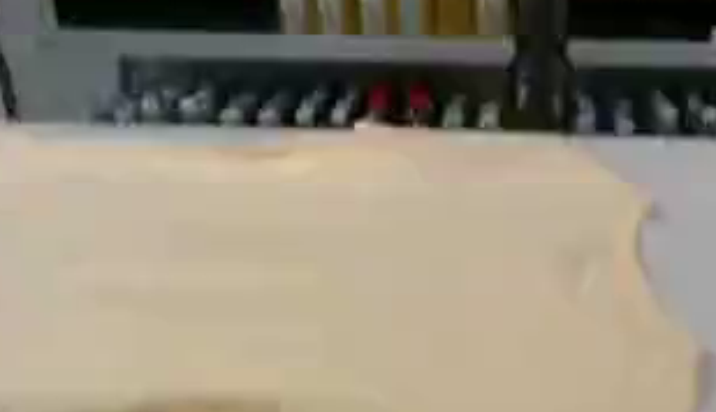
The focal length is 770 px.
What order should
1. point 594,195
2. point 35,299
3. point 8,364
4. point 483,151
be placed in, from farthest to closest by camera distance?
1. point 483,151
2. point 594,195
3. point 35,299
4. point 8,364

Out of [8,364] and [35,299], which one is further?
[35,299]

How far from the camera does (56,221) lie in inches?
17.96

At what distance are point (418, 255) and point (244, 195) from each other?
126mm

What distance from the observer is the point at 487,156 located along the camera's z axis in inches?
19.77

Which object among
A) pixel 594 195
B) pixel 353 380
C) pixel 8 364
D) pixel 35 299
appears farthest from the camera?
pixel 594 195

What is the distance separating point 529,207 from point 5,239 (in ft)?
0.917

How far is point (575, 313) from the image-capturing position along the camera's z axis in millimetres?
341

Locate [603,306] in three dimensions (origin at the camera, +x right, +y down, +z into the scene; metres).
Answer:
(0.115, 0.046, 0.345)

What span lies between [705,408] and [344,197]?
0.813ft

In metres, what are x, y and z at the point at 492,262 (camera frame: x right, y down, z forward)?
(0.069, 0.029, 0.386)

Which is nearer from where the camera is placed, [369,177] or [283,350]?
[283,350]

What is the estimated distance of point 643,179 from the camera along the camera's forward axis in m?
0.464

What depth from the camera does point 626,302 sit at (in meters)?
0.345

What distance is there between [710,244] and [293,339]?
0.224m

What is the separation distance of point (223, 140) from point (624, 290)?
11.83 inches

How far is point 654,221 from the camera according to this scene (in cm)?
41.3

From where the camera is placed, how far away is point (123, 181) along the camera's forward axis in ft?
1.640

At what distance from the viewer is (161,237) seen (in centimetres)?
43.2

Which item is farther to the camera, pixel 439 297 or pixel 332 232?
pixel 332 232

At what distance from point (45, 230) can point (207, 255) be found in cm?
9.6

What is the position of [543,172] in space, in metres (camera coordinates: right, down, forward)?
(0.117, -0.022, 0.478)

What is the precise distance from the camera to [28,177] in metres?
0.515
